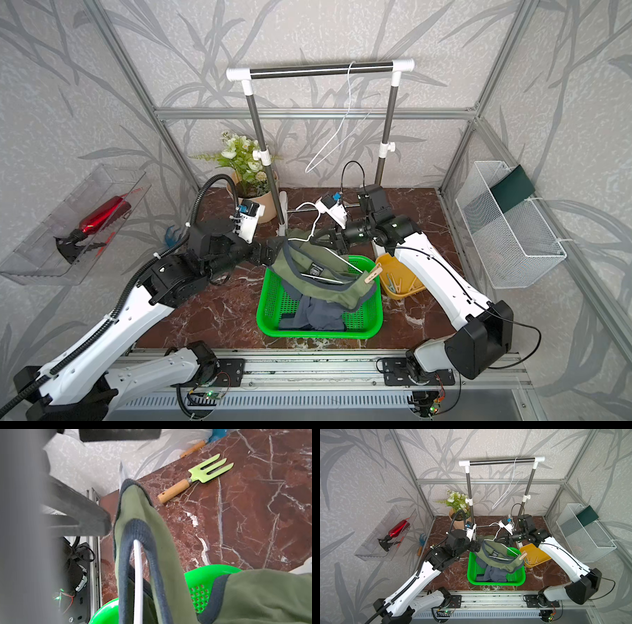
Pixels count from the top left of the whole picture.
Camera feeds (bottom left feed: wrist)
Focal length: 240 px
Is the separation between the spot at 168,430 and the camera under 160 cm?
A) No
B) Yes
B) Yes
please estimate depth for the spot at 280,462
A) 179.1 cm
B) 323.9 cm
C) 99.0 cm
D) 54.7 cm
D) 54.7 cm
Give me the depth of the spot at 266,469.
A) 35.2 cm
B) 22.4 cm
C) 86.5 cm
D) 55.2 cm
D) 55.2 cm
